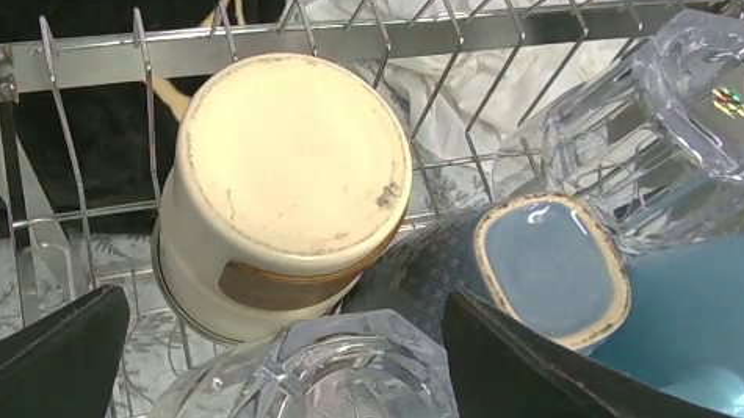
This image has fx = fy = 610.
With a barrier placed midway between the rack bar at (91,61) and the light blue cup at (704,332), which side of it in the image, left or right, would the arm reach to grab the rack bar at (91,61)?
left
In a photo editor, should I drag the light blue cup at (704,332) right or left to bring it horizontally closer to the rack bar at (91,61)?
left
